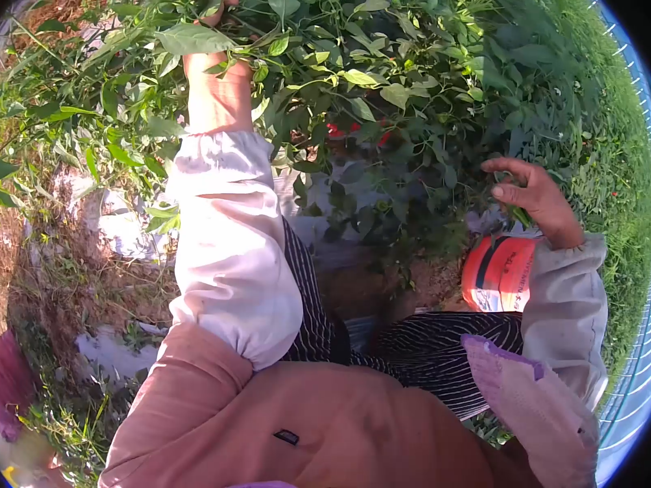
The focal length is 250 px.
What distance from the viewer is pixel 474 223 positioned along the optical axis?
26.36 inches

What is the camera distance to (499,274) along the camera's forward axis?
0.557 m

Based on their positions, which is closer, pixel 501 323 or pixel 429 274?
pixel 501 323

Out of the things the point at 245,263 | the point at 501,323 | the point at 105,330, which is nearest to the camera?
the point at 245,263

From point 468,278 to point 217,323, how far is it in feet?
2.450

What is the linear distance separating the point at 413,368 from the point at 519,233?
66.2cm

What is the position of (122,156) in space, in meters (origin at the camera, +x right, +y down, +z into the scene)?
(-0.289, -0.128, 0.253)

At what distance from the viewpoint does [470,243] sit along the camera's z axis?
70.9cm

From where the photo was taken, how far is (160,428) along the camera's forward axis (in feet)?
0.380

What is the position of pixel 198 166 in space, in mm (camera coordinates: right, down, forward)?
(-112, -70, 193)

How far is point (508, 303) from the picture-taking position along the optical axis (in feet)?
1.662

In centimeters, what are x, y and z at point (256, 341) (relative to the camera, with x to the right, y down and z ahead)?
(-5.9, 8.6, 20.2)

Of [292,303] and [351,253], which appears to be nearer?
[292,303]

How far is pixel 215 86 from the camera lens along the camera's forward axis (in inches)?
7.04

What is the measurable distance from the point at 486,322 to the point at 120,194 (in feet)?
2.802

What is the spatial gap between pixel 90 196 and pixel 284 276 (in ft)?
2.203

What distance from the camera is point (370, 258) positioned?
0.650m

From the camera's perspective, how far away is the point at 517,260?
51.4 cm

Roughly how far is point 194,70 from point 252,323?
0.244 meters

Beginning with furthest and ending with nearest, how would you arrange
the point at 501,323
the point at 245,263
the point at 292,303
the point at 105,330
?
1. the point at 105,330
2. the point at 501,323
3. the point at 292,303
4. the point at 245,263

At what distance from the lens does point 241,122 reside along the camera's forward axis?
207 mm

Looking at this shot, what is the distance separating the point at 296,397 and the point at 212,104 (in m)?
0.283

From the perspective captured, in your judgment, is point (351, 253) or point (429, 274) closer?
point (351, 253)
